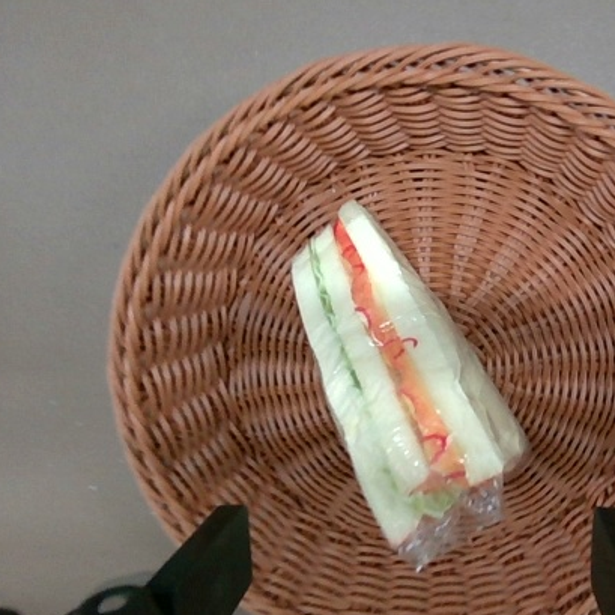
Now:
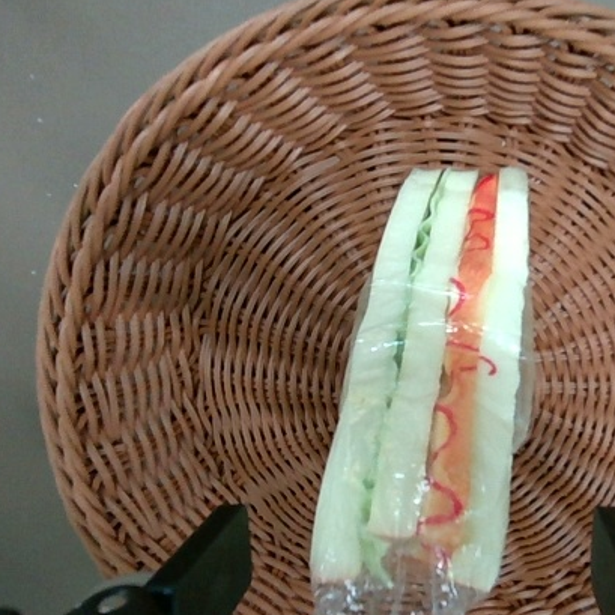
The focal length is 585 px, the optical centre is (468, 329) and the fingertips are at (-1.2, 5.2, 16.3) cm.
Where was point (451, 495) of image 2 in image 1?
[436, 436]
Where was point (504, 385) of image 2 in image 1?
[428, 345]
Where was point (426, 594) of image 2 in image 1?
[461, 502]
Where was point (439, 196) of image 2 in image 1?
[317, 262]
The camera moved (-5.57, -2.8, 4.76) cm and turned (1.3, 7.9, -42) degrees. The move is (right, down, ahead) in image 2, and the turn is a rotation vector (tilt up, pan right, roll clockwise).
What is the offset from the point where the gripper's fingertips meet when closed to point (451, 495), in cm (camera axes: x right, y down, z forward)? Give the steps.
Same point in image 1: (436, 436)
Lens distortion: small
With the camera's turn undone = (436, 436) rotated by (-1.3, -7.9, 42) degrees = (290, 372)
Parallax in x = 290 − 451 = -161 px
Pixels from centre = 290 − 468 = -178 px
Depth = (focal length × move right − pixels from centre × move ahead) ÷ parallax = (585 × (-5.57) − (-178) × 4.76) ÷ (-161) = (-3258.45 − (-847.28)) ÷ (-161) = -2411.17 ÷ (-161) = 15.0 cm
Right of the camera = (x − centre x) × depth ÷ focal length = (451 − 468) × 15.0 ÷ 585 = -0.4 cm
Down from the camera = (y − centre y) × depth ÷ focal length = (495 − 329) × 15.0 ÷ 585 = 4.3 cm
Offset = (right, down, depth) − fingertips = (-0.4, 4.3, 15.0) − (-1.2, 5.2, 16.3) = (0.8, -0.9, -1.3) cm
Would the fingertips close on that exact spot? maybe
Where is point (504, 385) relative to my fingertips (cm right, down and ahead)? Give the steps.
Same point in image 1: (428, 345)
Lens distortion: small
With the camera's turn undone = (428, 345) rotated by (-1.3, -7.9, 42) degrees = (348, 297)
Parallax in x = 348 − 504 = -156 px
Pixels from centre = 348 − 468 = -120 px
Depth = (focal length × move right − pixels from centre × move ahead) ÷ parallax = (585 × (-5.57) − (-120) × 4.76) ÷ (-156) = (-3258.45 − (-571.2)) ÷ (-156) = -2687.25 ÷ (-156) = 17.2 cm
Right of the camera = (x − centre x) × depth ÷ focal length = (504 − 468) × 17.2 ÷ 585 = 1.1 cm
Down from the camera = (y − centre y) × depth ÷ focal length = (385 − 329) × 17.2 ÷ 585 = 1.6 cm
Offset = (right, down, depth) − fingertips = (1.1, 1.6, 17.2) − (-1.2, 5.2, 16.3) = (2.3, -3.6, 0.9) cm
Would the fingertips close on that exact spot? no
